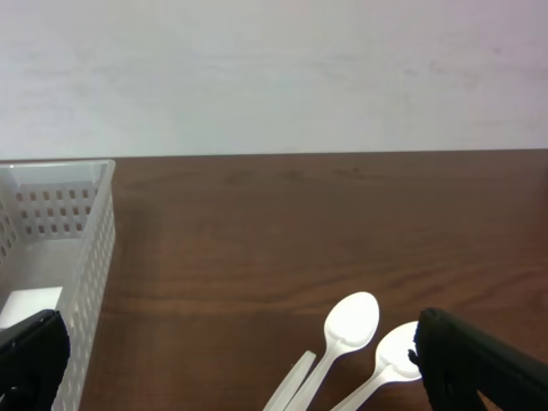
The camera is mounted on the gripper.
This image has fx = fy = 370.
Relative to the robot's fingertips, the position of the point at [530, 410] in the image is lower.
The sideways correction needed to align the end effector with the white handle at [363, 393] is 90 millimeters to the right.
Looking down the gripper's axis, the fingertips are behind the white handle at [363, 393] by 108 millimeters.
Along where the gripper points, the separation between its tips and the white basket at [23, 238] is 283 millimeters.
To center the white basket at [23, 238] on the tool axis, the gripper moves 236 millimeters to the left and 133 millimeters down.
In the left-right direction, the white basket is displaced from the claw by 236 millimeters to the left.
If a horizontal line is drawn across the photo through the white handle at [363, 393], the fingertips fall above it.
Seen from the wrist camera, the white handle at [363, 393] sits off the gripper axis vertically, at 156 millimeters down.
